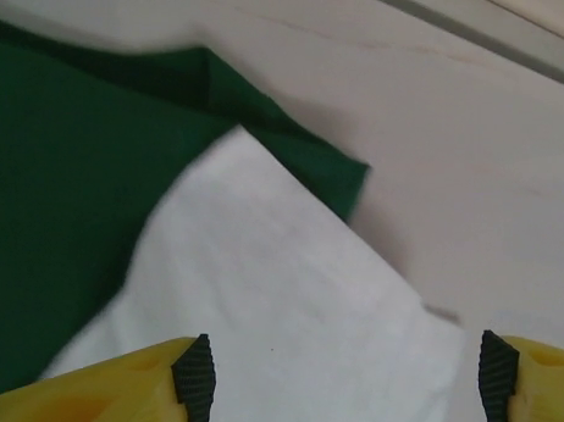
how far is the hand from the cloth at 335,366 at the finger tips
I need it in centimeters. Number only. 14.6
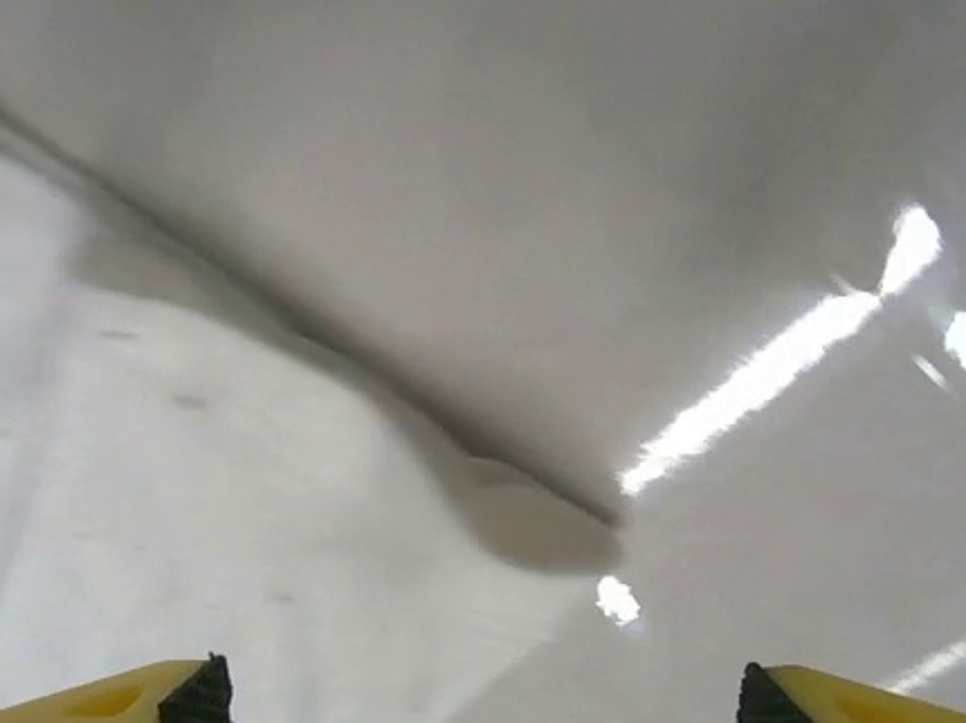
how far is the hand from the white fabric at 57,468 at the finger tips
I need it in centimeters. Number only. 11.8
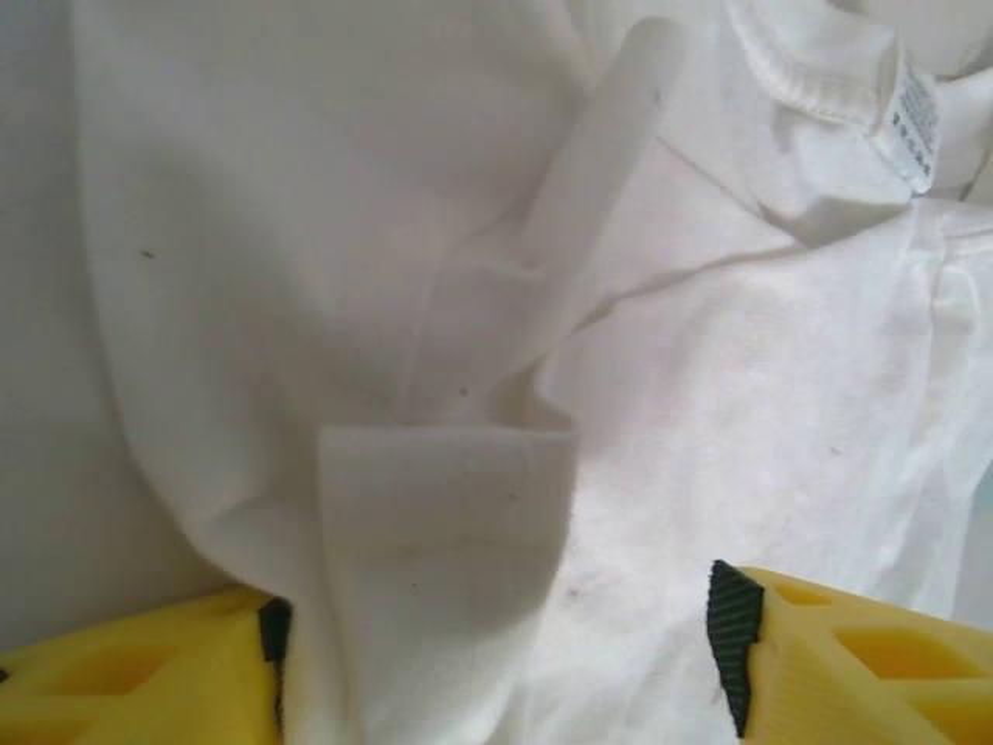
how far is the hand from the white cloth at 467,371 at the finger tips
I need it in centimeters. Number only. 3.6
